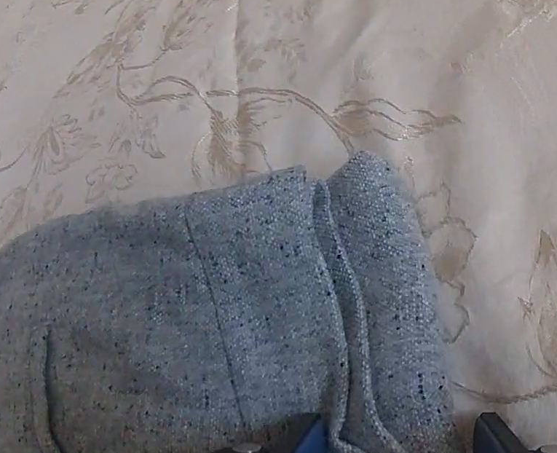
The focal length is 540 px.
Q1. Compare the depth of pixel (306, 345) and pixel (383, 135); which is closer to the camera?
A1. pixel (306, 345)

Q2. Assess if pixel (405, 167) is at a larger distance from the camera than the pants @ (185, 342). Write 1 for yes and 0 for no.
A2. 1

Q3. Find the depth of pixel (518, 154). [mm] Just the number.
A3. 157

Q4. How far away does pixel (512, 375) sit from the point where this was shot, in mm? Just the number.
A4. 134

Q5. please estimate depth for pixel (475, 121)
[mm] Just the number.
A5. 169

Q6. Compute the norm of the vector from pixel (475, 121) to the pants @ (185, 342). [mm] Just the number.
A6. 114

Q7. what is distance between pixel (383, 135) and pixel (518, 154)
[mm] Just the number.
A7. 49

